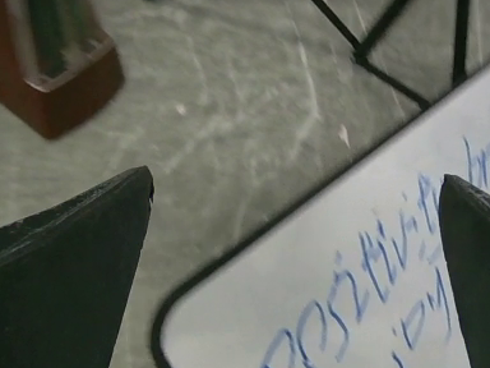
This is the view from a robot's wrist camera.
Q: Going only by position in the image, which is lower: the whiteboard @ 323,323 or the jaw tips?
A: The whiteboard @ 323,323 is lower in the image.
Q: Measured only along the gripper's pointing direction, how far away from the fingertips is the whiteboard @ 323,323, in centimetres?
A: 2 centimetres or so.
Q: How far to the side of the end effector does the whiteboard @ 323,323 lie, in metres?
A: 0.01 metres right, more or less.
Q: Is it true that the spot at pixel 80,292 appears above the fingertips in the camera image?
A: No.
